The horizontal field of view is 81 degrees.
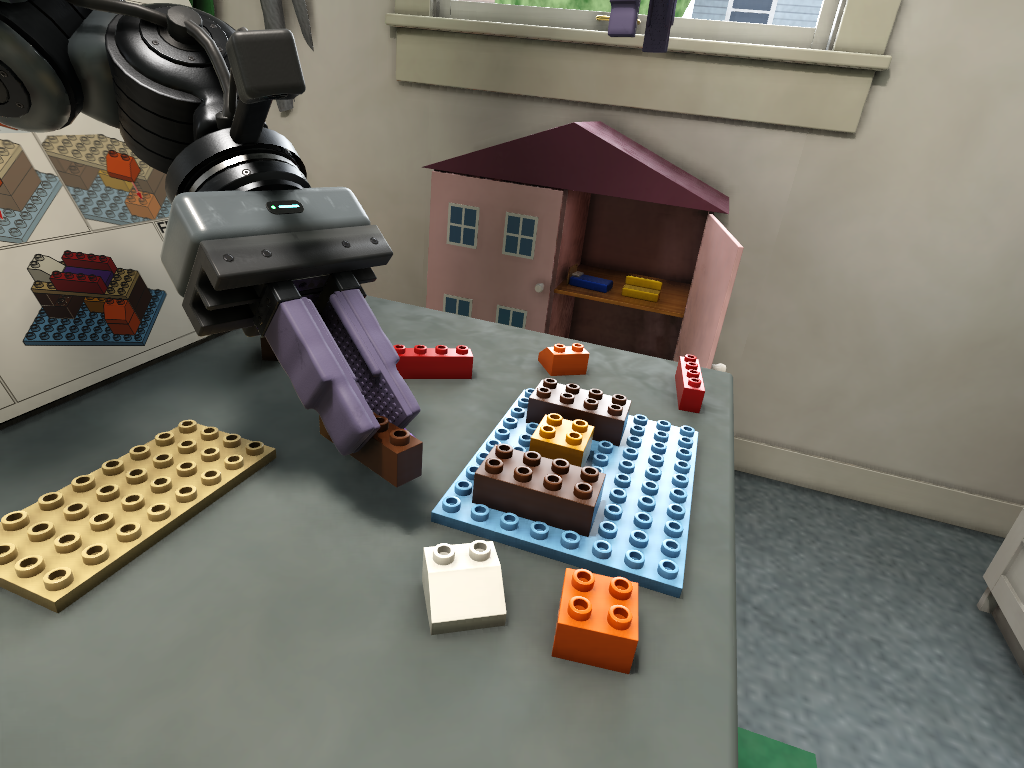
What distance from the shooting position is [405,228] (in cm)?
187.7

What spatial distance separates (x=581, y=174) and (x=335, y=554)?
1.204 metres

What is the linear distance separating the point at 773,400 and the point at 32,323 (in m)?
1.712

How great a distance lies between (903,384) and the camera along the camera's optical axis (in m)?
1.595

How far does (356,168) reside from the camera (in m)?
1.851

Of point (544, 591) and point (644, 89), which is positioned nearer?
point (544, 591)

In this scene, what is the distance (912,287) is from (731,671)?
1593 millimetres

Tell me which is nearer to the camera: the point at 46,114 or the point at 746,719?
the point at 46,114

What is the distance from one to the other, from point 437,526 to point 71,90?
0.932ft

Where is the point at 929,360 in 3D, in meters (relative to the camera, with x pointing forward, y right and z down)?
(1.552, 1.082, -0.061)

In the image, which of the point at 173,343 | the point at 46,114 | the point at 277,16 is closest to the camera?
the point at 46,114

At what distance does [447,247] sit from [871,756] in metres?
1.340

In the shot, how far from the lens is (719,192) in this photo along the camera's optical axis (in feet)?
4.981

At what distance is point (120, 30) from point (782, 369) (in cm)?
168.7

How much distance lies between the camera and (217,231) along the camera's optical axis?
26.7 cm

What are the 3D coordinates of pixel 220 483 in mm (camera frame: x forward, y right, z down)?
(311, -151, 52)

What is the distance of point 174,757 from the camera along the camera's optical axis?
19.3 cm

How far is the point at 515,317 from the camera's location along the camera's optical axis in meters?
1.509

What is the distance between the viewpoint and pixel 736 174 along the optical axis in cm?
152.7

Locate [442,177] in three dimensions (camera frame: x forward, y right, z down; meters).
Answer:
(1.431, -0.166, -0.493)

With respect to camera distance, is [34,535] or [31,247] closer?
[34,535]

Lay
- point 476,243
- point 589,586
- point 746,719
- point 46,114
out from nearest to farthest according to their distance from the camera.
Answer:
1. point 589,586
2. point 46,114
3. point 746,719
4. point 476,243

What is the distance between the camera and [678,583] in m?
0.279
